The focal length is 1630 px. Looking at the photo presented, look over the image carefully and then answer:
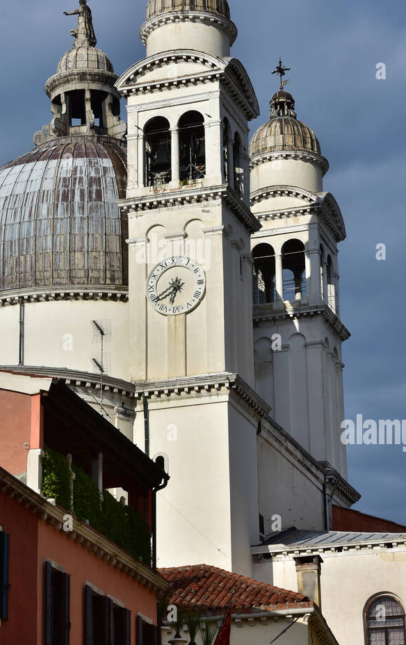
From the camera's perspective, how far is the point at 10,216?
208ft

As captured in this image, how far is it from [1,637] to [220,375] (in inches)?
1104

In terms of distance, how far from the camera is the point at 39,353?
194ft

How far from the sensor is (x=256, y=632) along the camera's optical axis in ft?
141

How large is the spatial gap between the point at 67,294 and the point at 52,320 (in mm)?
1154

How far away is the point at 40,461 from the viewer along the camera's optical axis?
3152 cm

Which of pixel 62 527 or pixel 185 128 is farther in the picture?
pixel 185 128

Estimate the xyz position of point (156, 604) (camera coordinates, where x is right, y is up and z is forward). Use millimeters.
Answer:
(-1094, -6561, 38023)

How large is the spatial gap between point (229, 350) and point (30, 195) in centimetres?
1165

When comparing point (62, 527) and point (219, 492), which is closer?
point (62, 527)

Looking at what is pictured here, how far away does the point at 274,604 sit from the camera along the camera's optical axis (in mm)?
43194

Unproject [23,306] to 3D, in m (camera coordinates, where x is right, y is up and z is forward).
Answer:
(-6.72, 0.58, 60.70)

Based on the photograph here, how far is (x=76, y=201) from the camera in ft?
205

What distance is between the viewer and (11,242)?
62384 mm

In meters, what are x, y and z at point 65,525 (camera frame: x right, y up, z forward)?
(-2.67, -3.93, 31.63)

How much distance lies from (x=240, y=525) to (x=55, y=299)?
37.1 feet

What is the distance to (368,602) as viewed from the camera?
5645 centimetres

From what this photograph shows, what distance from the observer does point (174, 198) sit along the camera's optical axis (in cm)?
5897

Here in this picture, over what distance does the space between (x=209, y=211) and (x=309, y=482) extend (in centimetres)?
1440

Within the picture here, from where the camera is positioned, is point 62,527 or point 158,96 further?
point 158,96

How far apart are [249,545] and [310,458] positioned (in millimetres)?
11800
